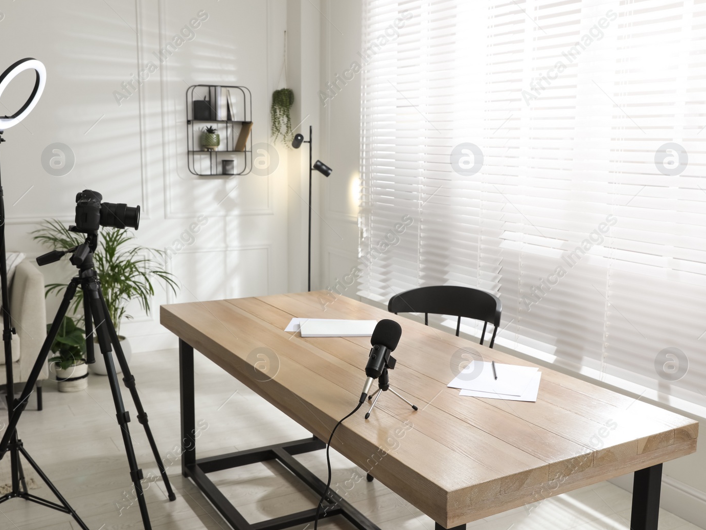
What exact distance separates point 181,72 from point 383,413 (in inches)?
153

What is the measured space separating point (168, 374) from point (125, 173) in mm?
1460

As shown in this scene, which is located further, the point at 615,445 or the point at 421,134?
the point at 421,134

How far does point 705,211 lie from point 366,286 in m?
2.60

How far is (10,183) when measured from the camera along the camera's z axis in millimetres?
4387

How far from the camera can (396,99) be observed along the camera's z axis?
14.2 ft

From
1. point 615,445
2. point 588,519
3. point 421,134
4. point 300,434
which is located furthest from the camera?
point 421,134

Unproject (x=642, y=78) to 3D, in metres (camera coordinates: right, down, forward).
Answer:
(1.17, -0.75, 2.66)

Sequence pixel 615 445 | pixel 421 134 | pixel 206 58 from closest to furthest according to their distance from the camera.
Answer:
pixel 615 445 → pixel 421 134 → pixel 206 58

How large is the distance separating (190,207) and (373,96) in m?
1.60

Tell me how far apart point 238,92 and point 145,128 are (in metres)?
0.76

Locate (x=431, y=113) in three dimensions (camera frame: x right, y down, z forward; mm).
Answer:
(469, -904, 3981)

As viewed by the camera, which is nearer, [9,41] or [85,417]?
[85,417]

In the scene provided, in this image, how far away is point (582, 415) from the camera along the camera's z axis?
165 cm

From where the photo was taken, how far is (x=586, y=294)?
298 centimetres

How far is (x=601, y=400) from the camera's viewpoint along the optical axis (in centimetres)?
177

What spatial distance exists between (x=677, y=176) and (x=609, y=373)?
2.92 feet

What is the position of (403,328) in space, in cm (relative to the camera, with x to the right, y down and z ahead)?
(19, 24, 250)

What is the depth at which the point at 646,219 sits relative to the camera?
2681mm

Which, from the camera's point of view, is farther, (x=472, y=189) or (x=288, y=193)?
(x=288, y=193)

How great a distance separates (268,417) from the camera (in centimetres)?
366

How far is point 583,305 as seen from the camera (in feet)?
9.83

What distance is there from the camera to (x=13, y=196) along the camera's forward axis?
4.41 m
